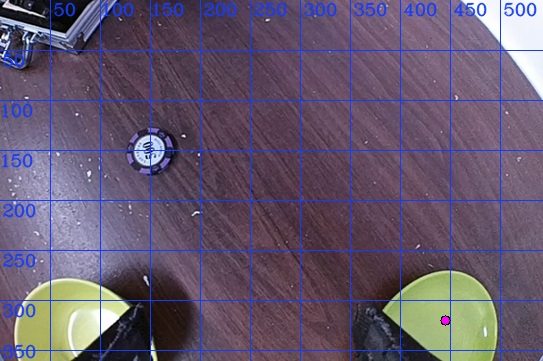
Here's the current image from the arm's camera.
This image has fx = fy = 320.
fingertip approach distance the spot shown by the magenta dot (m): 0.082
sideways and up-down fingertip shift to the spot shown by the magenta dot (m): 0.177 right, then 0.141 down
